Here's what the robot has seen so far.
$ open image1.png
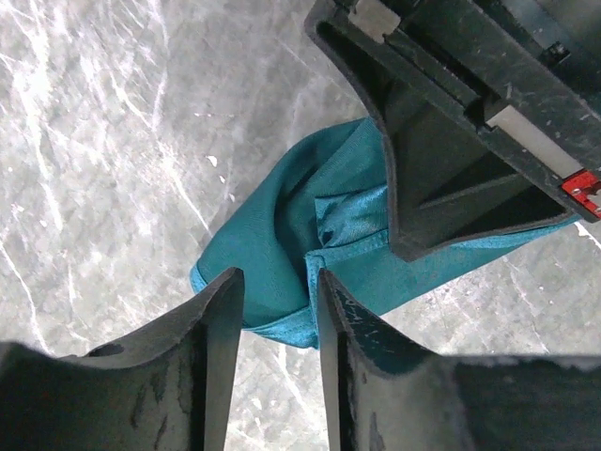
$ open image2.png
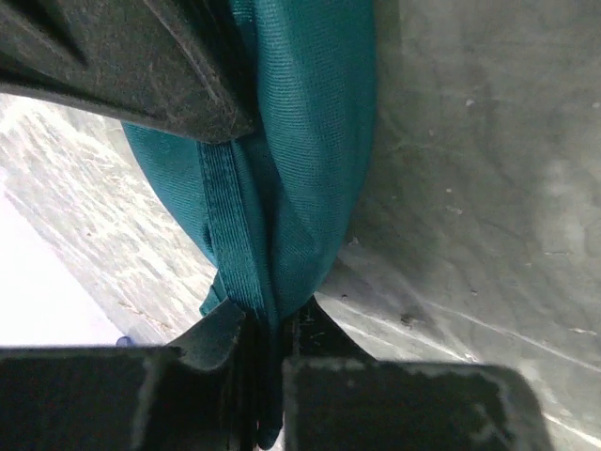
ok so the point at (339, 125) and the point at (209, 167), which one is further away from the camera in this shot point at (209, 167)
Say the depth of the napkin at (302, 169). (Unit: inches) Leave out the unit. 3.3
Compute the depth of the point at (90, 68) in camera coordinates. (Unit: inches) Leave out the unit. 3.0
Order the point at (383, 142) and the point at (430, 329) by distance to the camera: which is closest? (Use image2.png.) point at (383, 142)
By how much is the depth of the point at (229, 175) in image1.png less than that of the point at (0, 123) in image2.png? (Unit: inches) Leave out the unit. 2.3
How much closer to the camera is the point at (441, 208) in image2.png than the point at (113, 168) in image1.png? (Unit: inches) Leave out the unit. 4.9
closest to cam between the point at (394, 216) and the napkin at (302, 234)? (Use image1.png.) point at (394, 216)
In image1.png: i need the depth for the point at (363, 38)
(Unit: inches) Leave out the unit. 4.0
